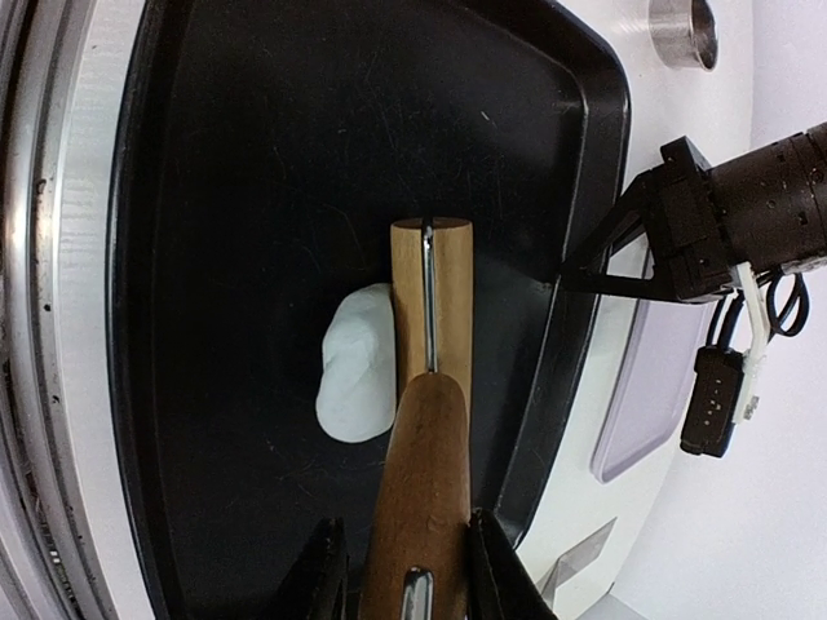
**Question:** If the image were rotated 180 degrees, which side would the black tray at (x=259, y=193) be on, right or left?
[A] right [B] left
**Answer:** A

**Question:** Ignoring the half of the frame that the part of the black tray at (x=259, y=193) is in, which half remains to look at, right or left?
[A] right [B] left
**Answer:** A

